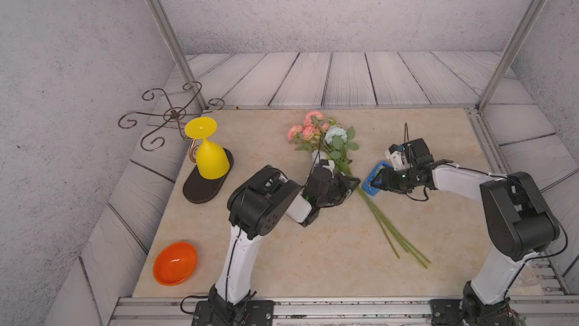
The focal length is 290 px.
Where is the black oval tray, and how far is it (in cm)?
(190, 181), 99.2 cm
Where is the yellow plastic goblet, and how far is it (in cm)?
(212, 162), 78.1 cm
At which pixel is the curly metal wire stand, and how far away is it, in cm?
(177, 114), 78.3 cm
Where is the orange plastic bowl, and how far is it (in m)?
(176, 263), 0.815 m
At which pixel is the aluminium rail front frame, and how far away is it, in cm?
(299, 324), 73.8 cm
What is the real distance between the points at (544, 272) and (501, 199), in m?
0.545
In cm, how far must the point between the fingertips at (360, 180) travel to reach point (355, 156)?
11.6
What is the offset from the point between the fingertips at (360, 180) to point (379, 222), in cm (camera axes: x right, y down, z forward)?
5.0, 11.4, -7.7
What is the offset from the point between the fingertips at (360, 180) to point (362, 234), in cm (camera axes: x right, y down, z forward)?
-0.3, 14.7, -8.8
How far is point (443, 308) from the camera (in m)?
0.752
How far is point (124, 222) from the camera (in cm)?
78.9
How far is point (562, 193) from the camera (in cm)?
85.7
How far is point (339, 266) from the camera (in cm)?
83.0
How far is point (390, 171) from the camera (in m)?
0.871
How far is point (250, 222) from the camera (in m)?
0.551
